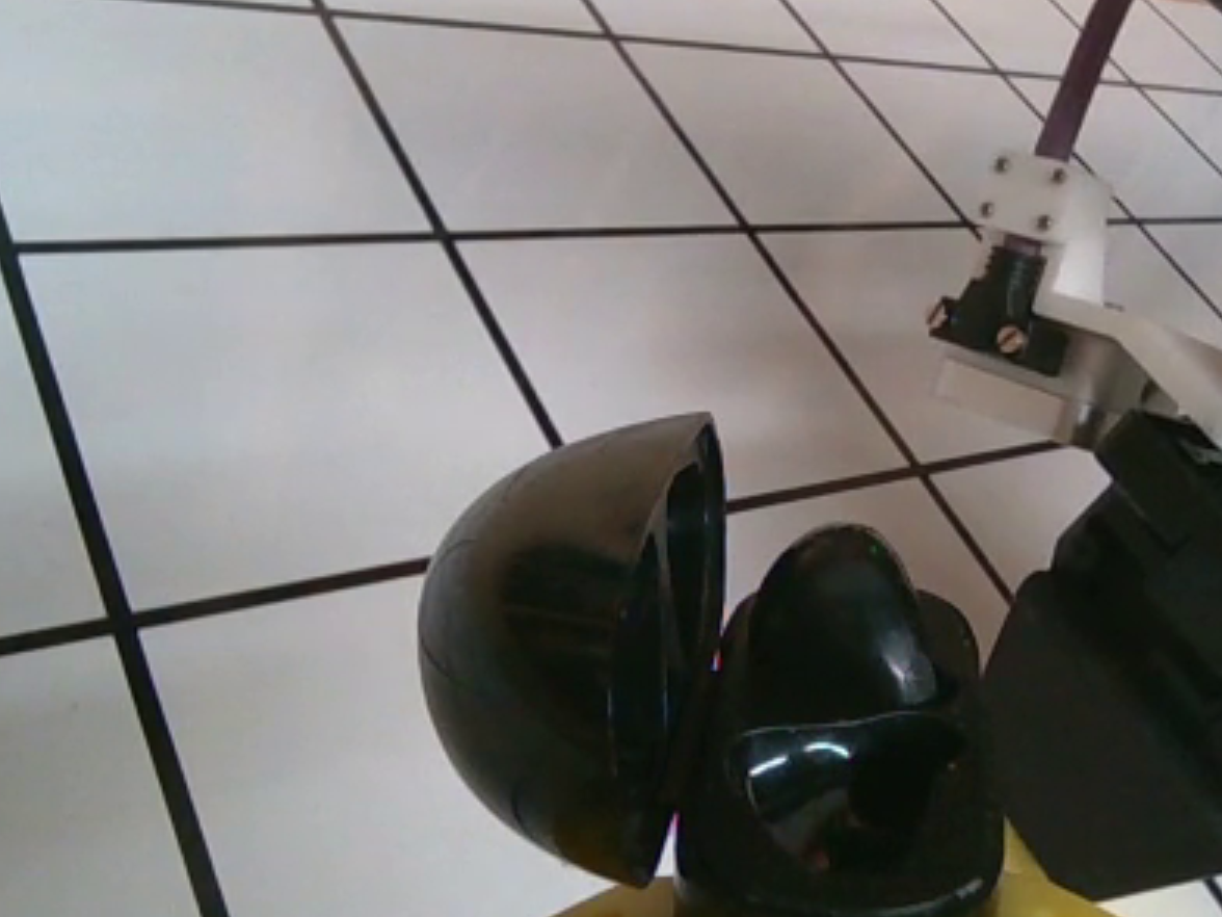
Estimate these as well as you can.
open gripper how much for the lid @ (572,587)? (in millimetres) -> roughly 21 mm
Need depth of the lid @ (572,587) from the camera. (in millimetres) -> The lid @ (572,587) sits about 73 mm away.
